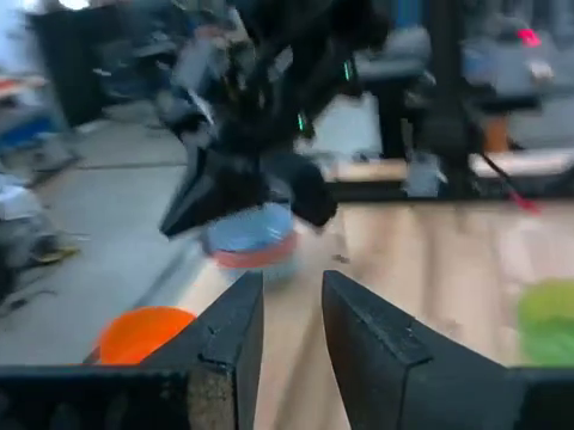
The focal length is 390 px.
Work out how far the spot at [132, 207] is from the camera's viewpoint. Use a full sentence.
In camera coordinates, the spot at [132, 207] has a depth of 3.09 m.
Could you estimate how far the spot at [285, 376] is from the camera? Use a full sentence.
The spot at [285, 376] has a depth from the camera of 0.40 m.
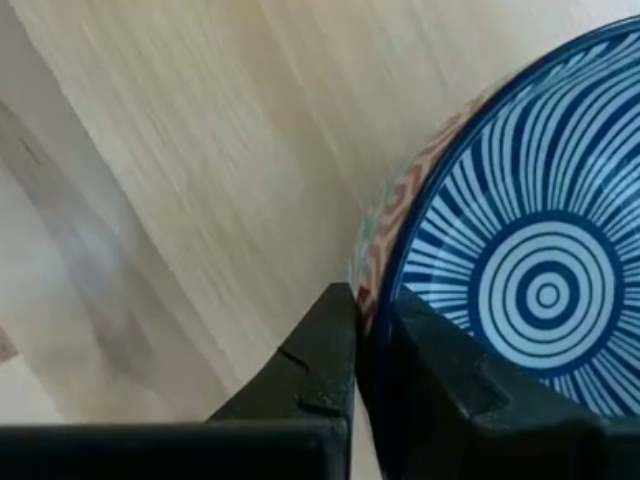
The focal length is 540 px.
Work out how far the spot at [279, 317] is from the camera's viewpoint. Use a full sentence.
In camera coordinates, the spot at [279, 317] has a depth of 0.18 m.
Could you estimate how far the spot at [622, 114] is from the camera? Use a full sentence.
The spot at [622, 114] has a depth from the camera of 0.12 m.
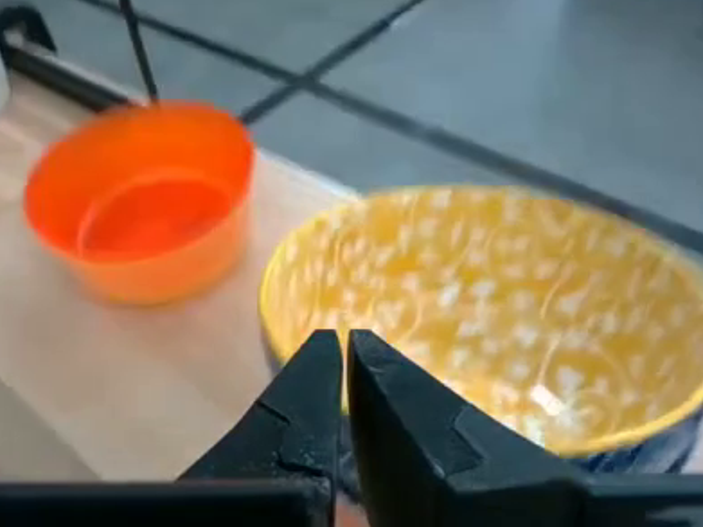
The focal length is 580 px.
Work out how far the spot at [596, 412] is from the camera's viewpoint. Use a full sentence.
In camera coordinates, the spot at [596, 412] has a depth of 0.17 m.
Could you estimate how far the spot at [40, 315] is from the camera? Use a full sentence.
The spot at [40, 315] has a depth from the camera of 0.29 m.
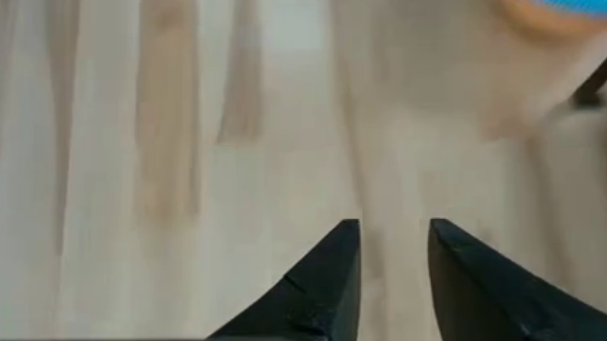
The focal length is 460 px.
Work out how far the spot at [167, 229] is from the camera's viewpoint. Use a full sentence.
In camera coordinates, the spot at [167, 229] has a depth of 0.30 m.
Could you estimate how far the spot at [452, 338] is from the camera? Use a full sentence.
The spot at [452, 338] has a depth from the camera of 0.09 m.
